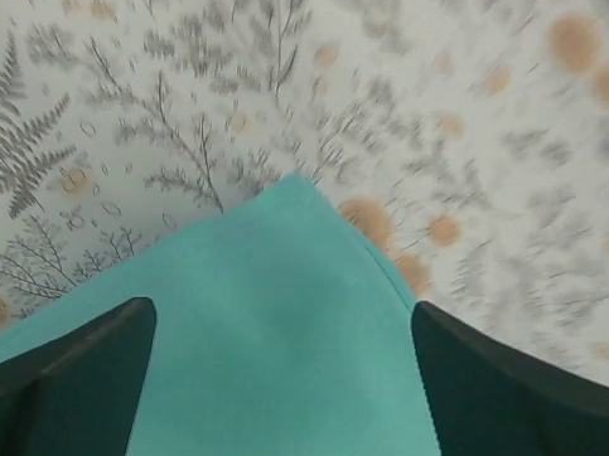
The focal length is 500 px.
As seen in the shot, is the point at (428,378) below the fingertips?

yes

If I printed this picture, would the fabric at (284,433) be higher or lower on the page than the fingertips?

lower

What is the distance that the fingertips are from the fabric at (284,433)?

12.5 centimetres

